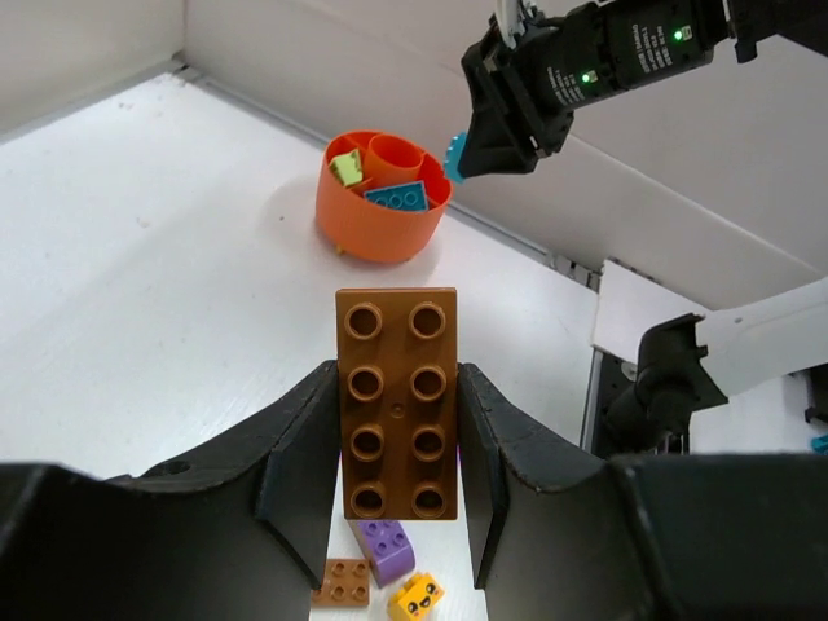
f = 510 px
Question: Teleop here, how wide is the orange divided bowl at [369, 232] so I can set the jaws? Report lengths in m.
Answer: 0.139 m wide.

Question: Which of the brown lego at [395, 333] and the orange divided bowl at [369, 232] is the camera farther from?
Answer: It would be the orange divided bowl.

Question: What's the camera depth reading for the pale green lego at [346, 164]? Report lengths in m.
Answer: The depth is 0.523 m.

